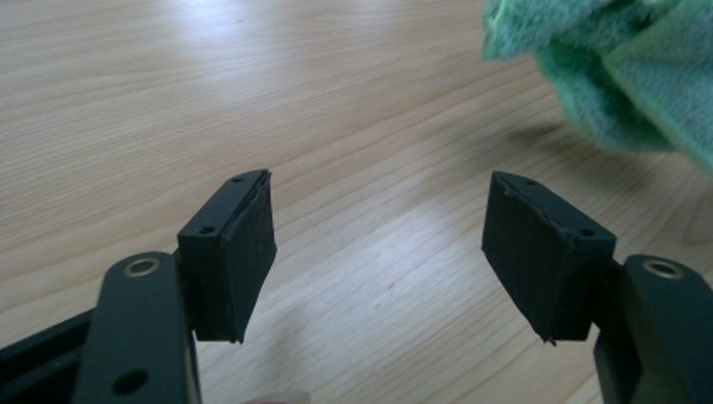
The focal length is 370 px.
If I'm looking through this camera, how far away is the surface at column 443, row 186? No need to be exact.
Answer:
Roughly 7 inches from the viewpoint.
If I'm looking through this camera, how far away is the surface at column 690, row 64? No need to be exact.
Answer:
Roughly 5 inches from the viewpoint.
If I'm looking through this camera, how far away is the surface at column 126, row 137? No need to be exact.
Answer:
Roughly 7 inches from the viewpoint.
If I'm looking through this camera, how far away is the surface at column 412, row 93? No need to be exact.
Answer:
Roughly 8 inches from the viewpoint.
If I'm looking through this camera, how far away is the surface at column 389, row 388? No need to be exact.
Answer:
Roughly 5 inches from the viewpoint.
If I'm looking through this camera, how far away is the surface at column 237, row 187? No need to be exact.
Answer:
Roughly 4 inches from the viewpoint.
